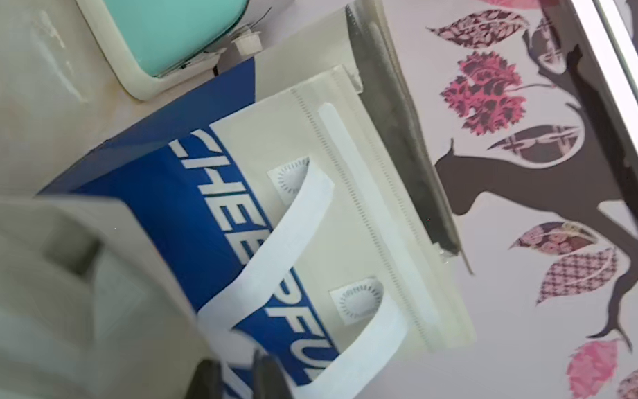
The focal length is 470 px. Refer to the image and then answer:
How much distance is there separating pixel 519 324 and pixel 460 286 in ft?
0.221

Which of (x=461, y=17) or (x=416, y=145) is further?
(x=461, y=17)

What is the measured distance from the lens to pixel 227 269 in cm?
31.4

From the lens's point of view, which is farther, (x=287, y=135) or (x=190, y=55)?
(x=190, y=55)

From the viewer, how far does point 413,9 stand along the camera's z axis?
55.3cm

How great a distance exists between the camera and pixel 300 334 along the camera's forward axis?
327mm

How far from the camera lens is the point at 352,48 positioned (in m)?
0.298

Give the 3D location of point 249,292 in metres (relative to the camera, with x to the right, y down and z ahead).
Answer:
(-0.043, 0.050, 0.285)

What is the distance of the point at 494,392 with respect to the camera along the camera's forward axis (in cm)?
62.9

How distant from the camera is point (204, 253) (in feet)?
1.014

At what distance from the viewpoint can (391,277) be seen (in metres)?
0.312

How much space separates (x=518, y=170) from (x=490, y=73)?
10.3cm

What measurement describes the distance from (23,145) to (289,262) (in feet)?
0.819

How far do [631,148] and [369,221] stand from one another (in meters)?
0.320

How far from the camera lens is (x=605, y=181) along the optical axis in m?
0.529

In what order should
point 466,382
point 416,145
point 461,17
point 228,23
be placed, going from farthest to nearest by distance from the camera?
1. point 466,382
2. point 461,17
3. point 228,23
4. point 416,145

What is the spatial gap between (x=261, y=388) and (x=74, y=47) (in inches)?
17.26

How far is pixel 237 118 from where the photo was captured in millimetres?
262

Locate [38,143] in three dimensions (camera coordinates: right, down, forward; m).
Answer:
(-0.243, -0.044, 0.367)

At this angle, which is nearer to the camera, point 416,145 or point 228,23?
point 416,145

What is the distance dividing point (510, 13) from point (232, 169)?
1.269ft

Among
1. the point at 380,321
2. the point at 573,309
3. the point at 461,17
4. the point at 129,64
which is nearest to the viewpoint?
the point at 380,321

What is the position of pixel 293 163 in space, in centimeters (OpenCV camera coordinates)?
(-1.7, -2.2, 28.1)
